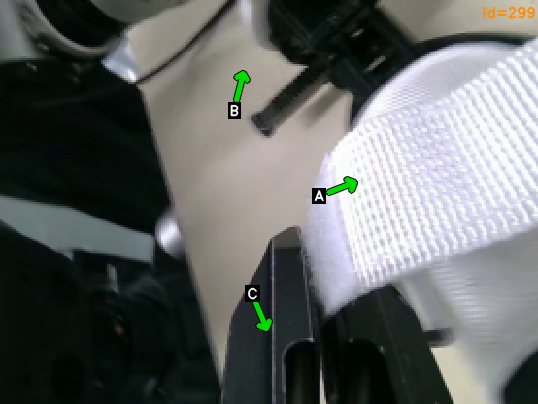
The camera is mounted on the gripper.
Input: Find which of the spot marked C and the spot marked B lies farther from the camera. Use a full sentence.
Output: In terms of distance to the camera, between the spot marked C and the spot marked B the larger belongs to the spot marked B.
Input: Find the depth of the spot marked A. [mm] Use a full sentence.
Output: Seen from the camera, the spot marked A lies at a depth of 66mm.
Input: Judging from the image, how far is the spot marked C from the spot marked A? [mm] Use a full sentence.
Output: The distance separating the spot marked C and the spot marked A is roughly 28mm.
